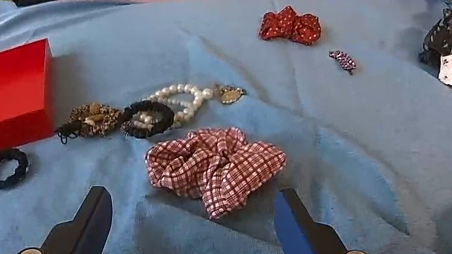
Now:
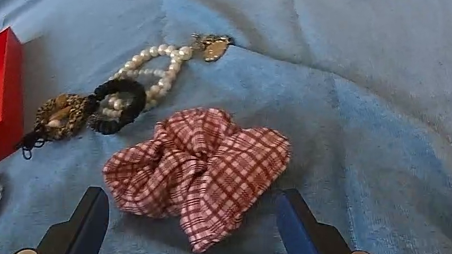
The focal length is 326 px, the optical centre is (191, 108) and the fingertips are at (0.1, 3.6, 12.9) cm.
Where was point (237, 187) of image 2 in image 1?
[250, 173]
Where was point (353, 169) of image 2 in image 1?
[326, 184]
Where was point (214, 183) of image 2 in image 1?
[234, 168]
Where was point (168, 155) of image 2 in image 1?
[200, 150]
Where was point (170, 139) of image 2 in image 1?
[200, 142]
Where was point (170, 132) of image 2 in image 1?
[199, 138]
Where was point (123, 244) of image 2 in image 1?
[152, 209]
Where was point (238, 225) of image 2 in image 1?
[246, 201]
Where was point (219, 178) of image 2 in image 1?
[238, 165]
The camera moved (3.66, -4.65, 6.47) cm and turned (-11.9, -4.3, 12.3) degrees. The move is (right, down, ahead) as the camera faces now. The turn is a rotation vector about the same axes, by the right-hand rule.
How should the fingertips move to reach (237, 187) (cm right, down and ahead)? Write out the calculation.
Same point in image 1: (250, 173)
Lens distortion: small
Without the rotation = (250, 173) rotated by (11.9, 4.3, -12.3) degrees = (280, 89)
Disparity in y = 89 - 187 = -98 px
Pixels from centre = 89 - 108 = -19 px
Depth = (focal length * move down - pixels from centre * move ahead) / disparity = (326 * (-4.65) - (-19) * 6.47) / (-98) = (-1515.9 - (-122.93)) / (-98) = -1392.97 / (-98) = 14.2 cm
Right of the camera ≈ 2.1 cm
Down from the camera ≈ 3.6 cm
Offset = (right, down, depth) - fingertips = (2.1, 3.6, 14.2) - (0.1, 3.6, 12.9) = (2.0, 0.0, 1.3) cm
Between the fingers? maybe
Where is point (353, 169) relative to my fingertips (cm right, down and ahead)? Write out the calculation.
Same point in image 1: (326, 184)
Lens distortion: significant, but it mostly cancels in the depth
Without the rotation = (326, 184) rotated by (11.9, 4.3, -12.3) degrees = (359, 83)
Disparity in y = 83 - 169 = -86 px
Pixels from centre = 83 - 108 = -25 px
Depth = (focal length * move down - pixels from centre * move ahead) / disparity = (326 * (-4.65) - (-25) * 6.47) / (-86) = (-1515.9 - (-161.75)) / (-86) = -1354.15 / (-86) = 15.7 cm
Right of the camera ≈ 8.6 cm
Down from the camera ≈ 3.3 cm
Offset = (right, down, depth) - fingertips = (8.6, 3.3, 15.7) - (0.1, 3.6, 12.9) = (8.5, -0.3, 2.8) cm
Between the fingers? no
